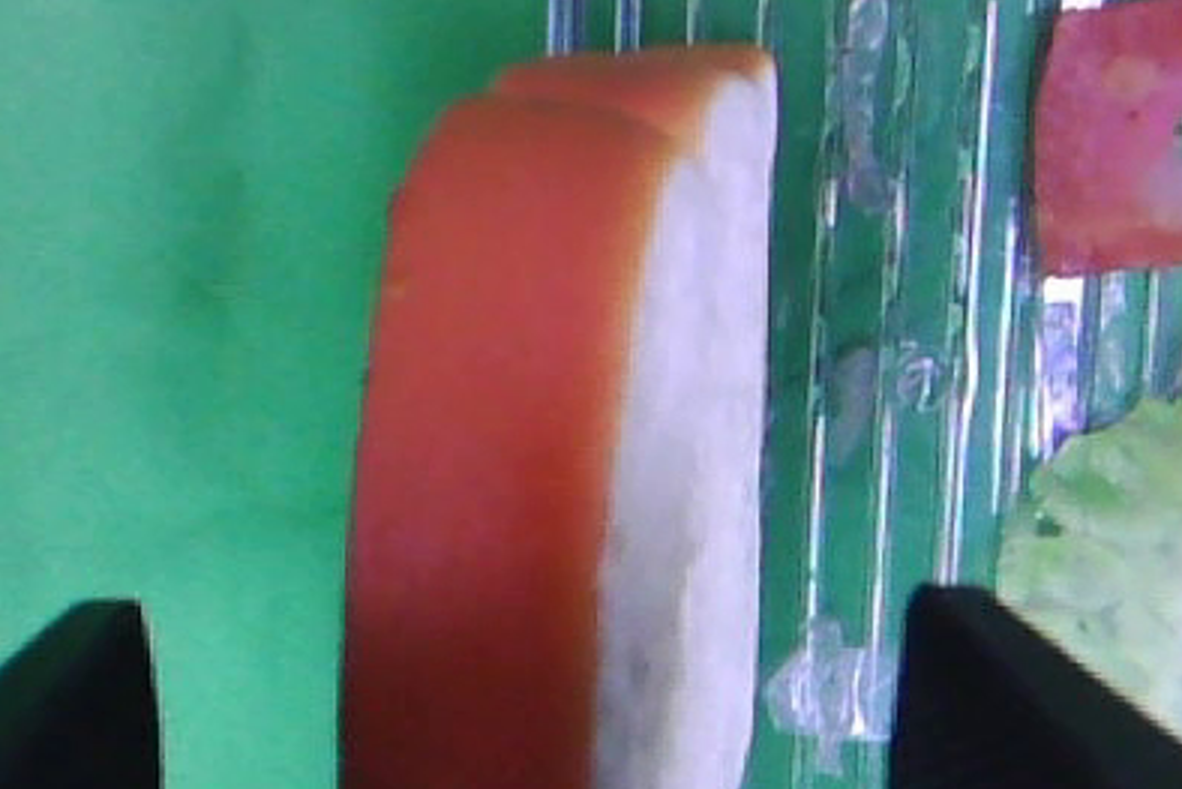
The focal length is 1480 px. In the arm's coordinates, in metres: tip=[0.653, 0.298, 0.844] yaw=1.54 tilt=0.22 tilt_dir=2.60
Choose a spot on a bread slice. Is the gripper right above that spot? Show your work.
Bread slice: at (553, 553)
Going straight down, the gripper lands at: (518, 698)
Gap right in the image ≈ 0.000 m
Gap up in the image ≈ 0.017 m
Image right, in the arm's axes = (cos(yaw), sin(yaw)) = (cos(1.54), sin(1.54)) = (0.031, 1.000)
Image up, in the arm's axes = (-sin(yaw), cos(yaw)) = (-1.000, 0.031)
Move = gap right × image right + gap up × image up = 0.000 × (0.031, 1.000) + 0.017 × (-1.000, 0.031) = (-0.017, 0.001) m
Target = tip + move = (0.653, 0.298) + (-0.017, 0.001) = (0.636, 0.299) m
Length of the move = √((-0.017)² + 0.001²) = 0.017 m
Lined up (within 0.02 m)? 0.017 < 0.02, so yes
